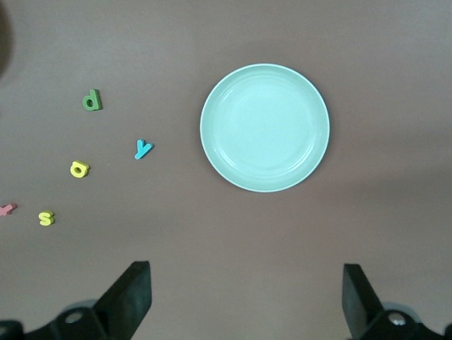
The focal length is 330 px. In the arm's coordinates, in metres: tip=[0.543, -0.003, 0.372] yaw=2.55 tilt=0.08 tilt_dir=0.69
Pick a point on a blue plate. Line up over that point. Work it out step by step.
Blue plate: pixel (264, 125)
Going straight down, the gripper lands at: (267, 145)
Error right in the picture ≈ -0.004 m
Error up in the picture ≈ 0.032 m
Picture right, in the arm's axes = (cos(yaw), sin(yaw)) = (cos(2.55), sin(2.55)) = (-0.830, 0.558)
Picture up, in the arm's axes = (-sin(yaw), cos(yaw)) = (-0.558, -0.830)
Move = error right × picture right + error up × picture up = -0.004 × (-0.830, 0.558) + 0.032 × (-0.558, -0.830) = (-0.015, -0.029) m
Target = tip + move = (0.543, -0.003) + (-0.015, -0.029) = (0.528, -0.032) m
Distance to move = √((-0.015)² + (-0.029)²) = 0.033 m
Lined up before the move (within 0.02 m)? 0.033 ≥ 0.02, so no
